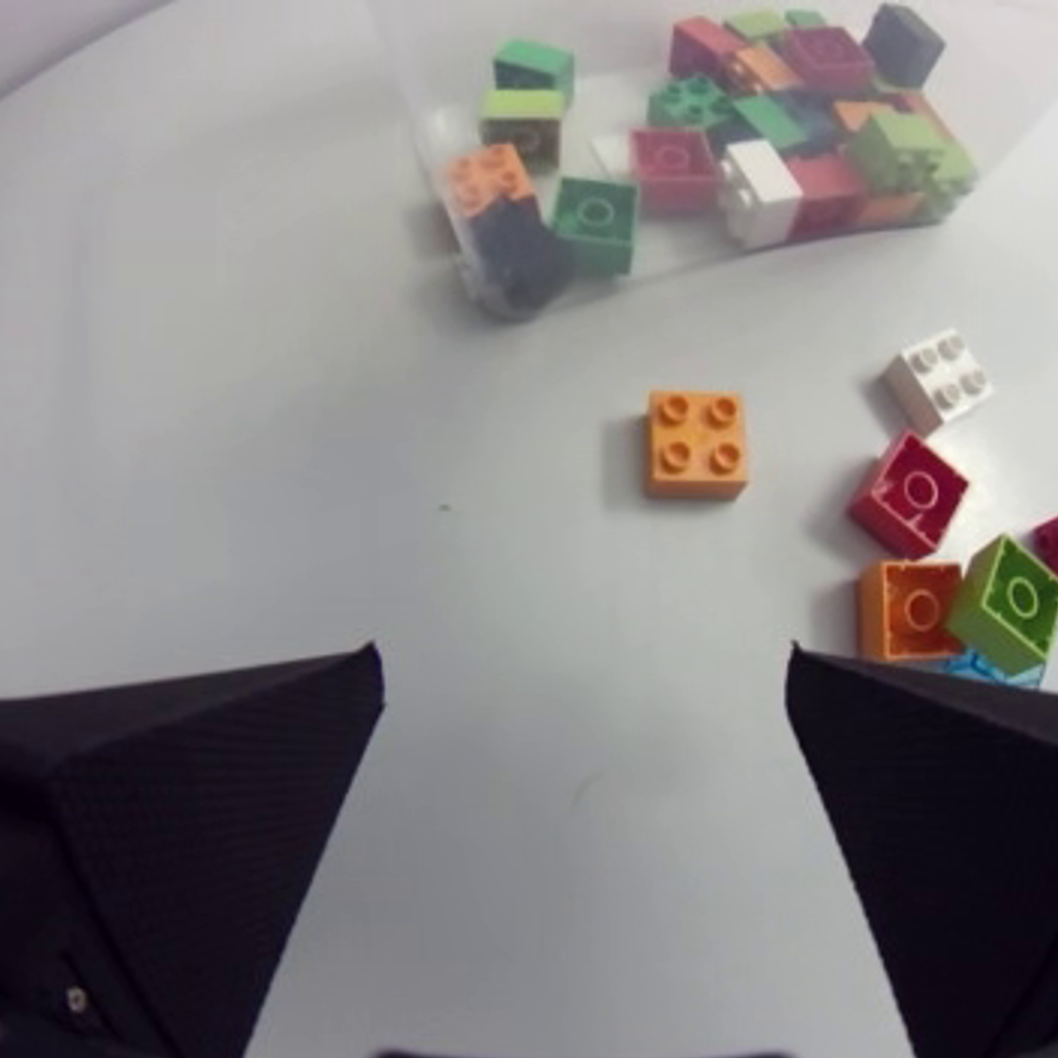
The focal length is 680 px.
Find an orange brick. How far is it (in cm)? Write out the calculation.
Pixel: (695, 443)
Edge pixels: (695, 392), (695, 497)
Size in pixels = 497 - 392 = 105 px
Actual size ~ 3.5 cm
Distance from the camera = focal length * actual size / size in pixels = 680 * 3.5 / 105 = 22.7 cm
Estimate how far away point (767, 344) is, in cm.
25.0
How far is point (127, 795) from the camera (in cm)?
4.6
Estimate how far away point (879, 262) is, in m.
0.265
